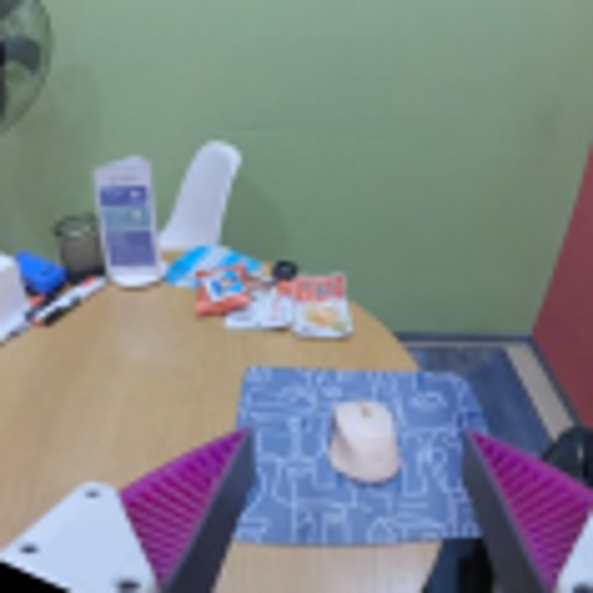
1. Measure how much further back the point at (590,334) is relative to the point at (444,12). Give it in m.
~0.24 meters
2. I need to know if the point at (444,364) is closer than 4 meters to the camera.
Yes
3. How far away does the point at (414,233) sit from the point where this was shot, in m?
~1.53 meters
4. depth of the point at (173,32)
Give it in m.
~1.17 meters
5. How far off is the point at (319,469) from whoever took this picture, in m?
~0.44 meters
